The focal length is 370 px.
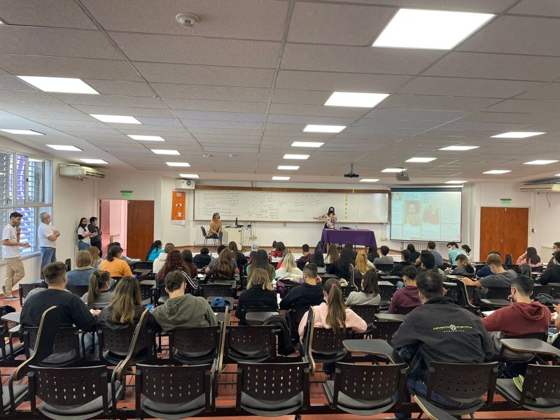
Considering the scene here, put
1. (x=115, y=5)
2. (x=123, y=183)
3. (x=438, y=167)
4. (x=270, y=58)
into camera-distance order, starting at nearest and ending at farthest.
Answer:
1. (x=115, y=5)
2. (x=270, y=58)
3. (x=438, y=167)
4. (x=123, y=183)

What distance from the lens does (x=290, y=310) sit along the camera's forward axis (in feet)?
13.2

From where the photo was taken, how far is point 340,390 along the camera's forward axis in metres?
2.43

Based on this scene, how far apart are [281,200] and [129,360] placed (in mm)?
11950

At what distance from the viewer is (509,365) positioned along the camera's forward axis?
317cm

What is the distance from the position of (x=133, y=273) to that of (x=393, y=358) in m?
4.92

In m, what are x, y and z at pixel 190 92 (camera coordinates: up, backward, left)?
(1.16, -3.66, 0.89)

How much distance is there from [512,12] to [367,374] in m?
2.28

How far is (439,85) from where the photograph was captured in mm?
3309

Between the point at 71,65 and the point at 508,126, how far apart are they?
504cm

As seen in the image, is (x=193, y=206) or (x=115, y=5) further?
(x=193, y=206)

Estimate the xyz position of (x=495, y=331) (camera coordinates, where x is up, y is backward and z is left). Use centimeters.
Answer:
(-104, -317, -184)

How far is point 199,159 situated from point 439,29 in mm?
7074

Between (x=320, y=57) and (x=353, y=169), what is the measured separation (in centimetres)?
747

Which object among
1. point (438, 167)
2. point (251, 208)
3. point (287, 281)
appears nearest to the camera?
point (287, 281)

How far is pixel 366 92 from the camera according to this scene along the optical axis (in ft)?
11.7

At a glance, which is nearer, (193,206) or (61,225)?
(61,225)

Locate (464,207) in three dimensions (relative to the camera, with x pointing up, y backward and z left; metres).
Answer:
(0.09, -13.77, -6.85)

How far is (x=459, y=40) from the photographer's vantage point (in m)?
2.43

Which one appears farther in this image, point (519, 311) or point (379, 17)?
point (519, 311)

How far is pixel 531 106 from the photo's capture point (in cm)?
393

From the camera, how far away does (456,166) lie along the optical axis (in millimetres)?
9234

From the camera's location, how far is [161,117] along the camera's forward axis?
469 centimetres
